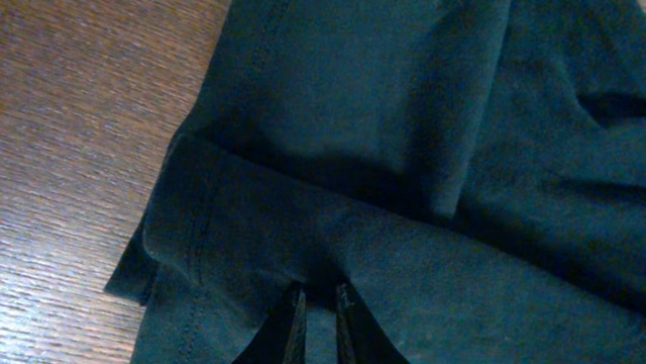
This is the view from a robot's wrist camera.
Projected onto the approach axis, the distance from the fingertips to the dark green garment near (x=407, y=155) comes to 0.03 metres.
The lateral correction needed for the dark green garment near (x=407, y=155) is to the right.
In the camera picture, the vertical way to aim at the dark green garment near (x=407, y=155) is up.
